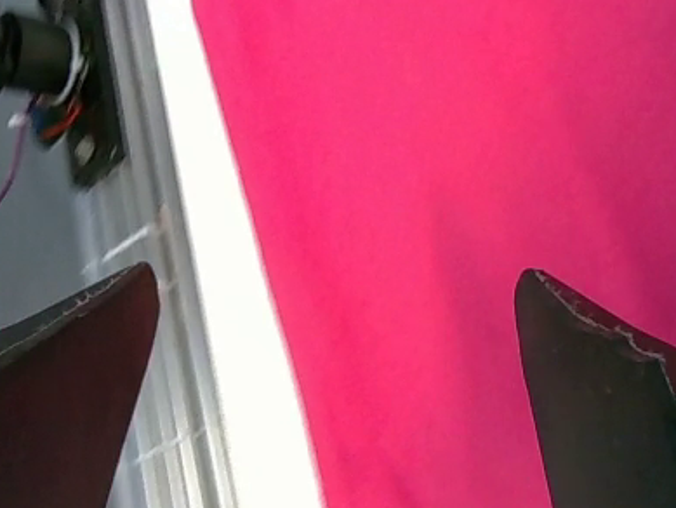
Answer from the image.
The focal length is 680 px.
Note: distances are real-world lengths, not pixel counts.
Q: What's the as-the-crow-flies distance from pixel <579, 16> to pixel <450, 463>?
A: 0.192 metres
Q: What's the as-the-crow-flies distance from the trousers near <537, 93> to pixel <412, 82>?
A: 0.068 metres
Q: What's the as-the-crow-flies distance from pixel <84, 383> to pixel <666, 18>?
A: 0.220 metres
